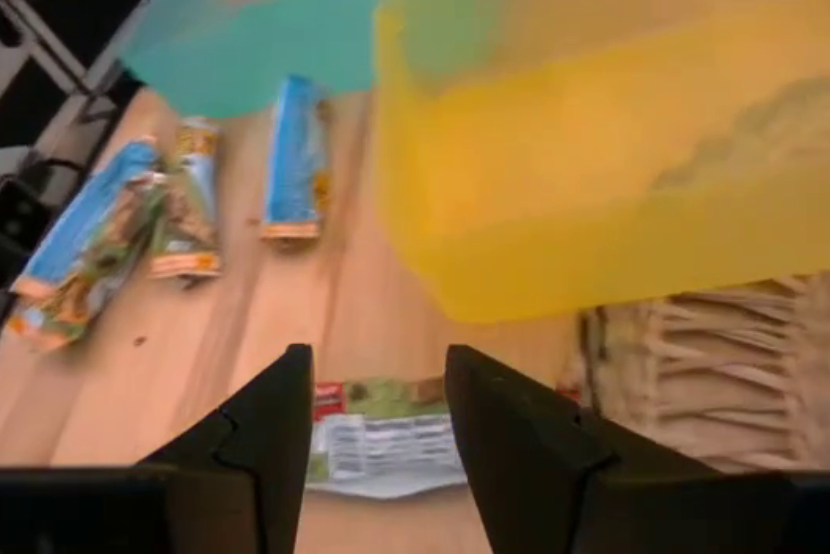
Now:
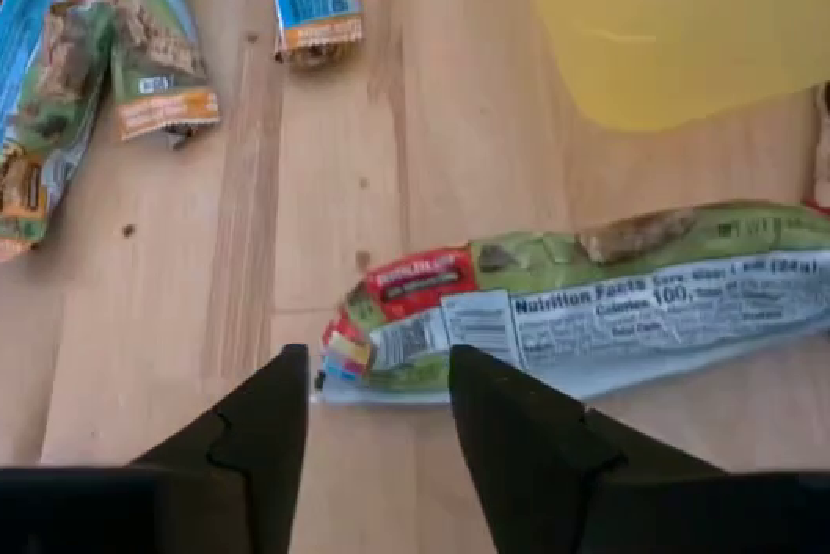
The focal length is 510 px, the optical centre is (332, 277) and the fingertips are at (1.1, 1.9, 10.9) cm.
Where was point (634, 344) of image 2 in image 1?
[434, 461]
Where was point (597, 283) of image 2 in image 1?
[415, 416]
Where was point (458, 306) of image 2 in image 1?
[335, 422]
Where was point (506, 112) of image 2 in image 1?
[398, 298]
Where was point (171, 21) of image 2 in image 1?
[201, 205]
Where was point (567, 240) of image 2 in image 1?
[402, 386]
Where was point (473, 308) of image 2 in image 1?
[343, 425]
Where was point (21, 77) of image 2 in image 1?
[93, 227]
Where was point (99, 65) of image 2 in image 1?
[147, 226]
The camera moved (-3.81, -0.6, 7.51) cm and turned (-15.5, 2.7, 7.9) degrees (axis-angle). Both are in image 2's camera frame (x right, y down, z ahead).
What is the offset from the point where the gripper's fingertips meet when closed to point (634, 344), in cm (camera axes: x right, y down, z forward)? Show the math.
Same point in image 1: (434, 461)
Lens distortion: small
With the camera's turn undone = (434, 461) rotated by (15.5, -2.7, -7.9) degrees = (418, 302)
Parallax in x = 418 - 634 = -216 px
Pixels from centre = 418 - 332 = 86 px
Depth = (focal length · move right - pixels from centre · move ahead) / parallax = (510 · (-3.81) - 86 · 7.51) / (-216) = (-1943.1 - 645.86) / (-216) = -2588.96 / (-216) = 12.0 cm
Right of the camera = (x - centre x) · depth / focal length = (634 - 332) · 12.0 / 510 = 7.1 cm
Down from the camera = (y - centre y) · depth / focal length = (344 - 277) · 12.0 / 510 = 1.6 cm
Offset = (right, down, depth) - fingertips = (7.1, 1.6, 12.0) - (1.1, 1.9, 10.9) = (6.0, -0.3, 1.1) cm
Between the fingers? no
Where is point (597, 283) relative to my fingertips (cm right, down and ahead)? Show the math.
Same point in image 1: (415, 416)
Lens distortion: small
With the camera's turn undone = (415, 416) rotated by (15.5, -2.7, -7.9) degrees = (396, 264)
Parallax in x = 396 - 597 = -201 px
Pixels from centre = 396 - 332 = 64 px
Depth = (focal length · move right - pixels from centre · move ahead) / parallax = (510 · (-3.81) - 64 · 7.51) / (-201) = (-1943.1 - 480.64) / (-201) = -2423.74 / (-201) = 12.1 cm
Right of the camera = (x - centre x) · depth / focal length = (597 - 332) · 12.1 / 510 = 6.3 cm
Down from the camera = (y - centre y) · depth / focal length = (283 - 277) · 12.1 / 510 = 0.1 cm
Offset = (right, down, depth) - fingertips = (6.3, 0.1, 12.1) - (1.1, 1.9, 10.9) = (5.2, -1.8, 1.2) cm
Between the fingers? no
